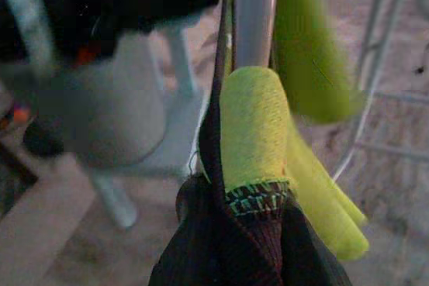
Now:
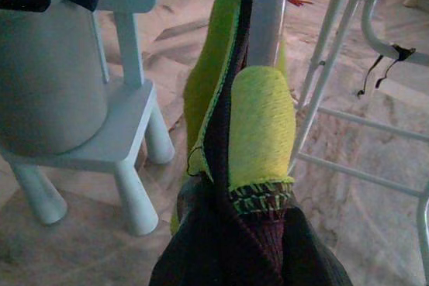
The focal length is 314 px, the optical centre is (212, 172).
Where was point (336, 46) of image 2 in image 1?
[388, 23]
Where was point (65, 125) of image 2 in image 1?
[131, 138]
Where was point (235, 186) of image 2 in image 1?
moved
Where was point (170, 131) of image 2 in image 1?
hidden
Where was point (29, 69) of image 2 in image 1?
[99, 94]
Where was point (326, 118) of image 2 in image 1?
[385, 101]
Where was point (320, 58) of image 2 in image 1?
[372, 39]
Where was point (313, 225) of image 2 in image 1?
[377, 215]
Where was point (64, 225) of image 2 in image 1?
[136, 229]
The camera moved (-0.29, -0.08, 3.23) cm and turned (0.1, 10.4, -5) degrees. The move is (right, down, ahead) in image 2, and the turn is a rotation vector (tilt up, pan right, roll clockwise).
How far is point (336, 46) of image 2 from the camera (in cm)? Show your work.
In image 1: (388, 23)
Lens distortion: small
Corrected for the turn = (388, 23) rotated by (-0.1, -10.4, 5) degrees = (330, 48)
Disparity in x = 330 − 336 = -6 px, too small to triangulate
Depth by eye ≈ 71.6 cm
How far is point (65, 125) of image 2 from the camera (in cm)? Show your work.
In image 1: (131, 138)
Lens distortion: small
Corrected for the turn = (131, 138) rotated by (-0.1, -10.4, 5) degrees = (70, 126)
Disparity in x = 70 − 65 = 5 px, too small to triangulate
Depth by eye ≈ 61.1 cm
